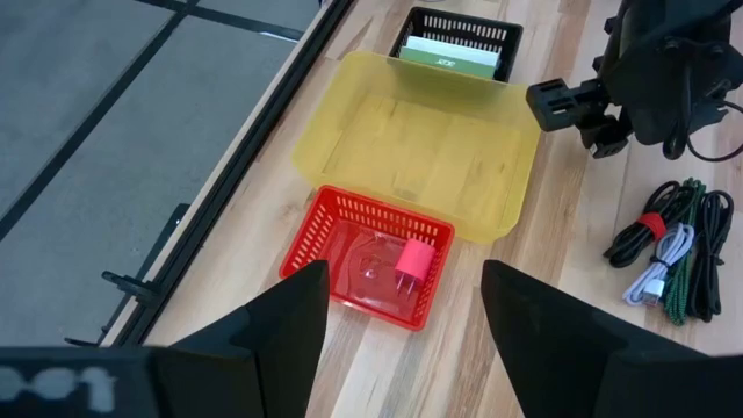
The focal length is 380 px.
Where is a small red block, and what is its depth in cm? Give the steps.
Pixel: (411, 266)
Edges: (409, 274), (423, 242)
Span in pixels = sqrt((423 - 409)**2 + (274 - 242)**2) = 35 px
Real span ~ 3.7 cm
Distance from the camera = focal length * real span / span in pixels = 380 * 3.7 / 35 = 40.2 cm
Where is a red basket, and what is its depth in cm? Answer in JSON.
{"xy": [370, 256], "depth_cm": 43.3}
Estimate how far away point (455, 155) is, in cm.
48.6
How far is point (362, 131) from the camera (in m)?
0.51
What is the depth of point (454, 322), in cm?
40.1
